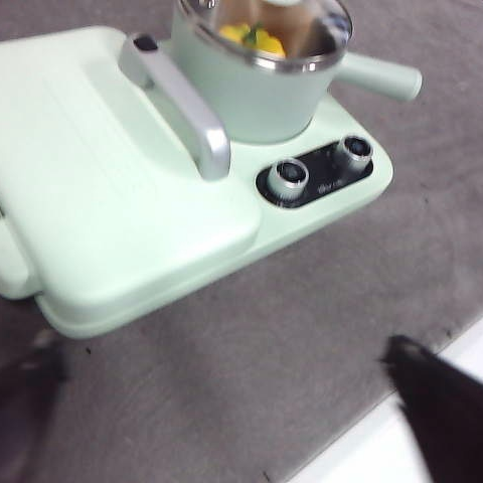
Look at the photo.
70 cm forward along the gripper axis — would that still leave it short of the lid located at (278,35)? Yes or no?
no

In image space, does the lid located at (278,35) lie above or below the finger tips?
above

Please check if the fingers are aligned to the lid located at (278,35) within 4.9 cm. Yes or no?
no

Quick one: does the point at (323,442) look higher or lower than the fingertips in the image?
lower

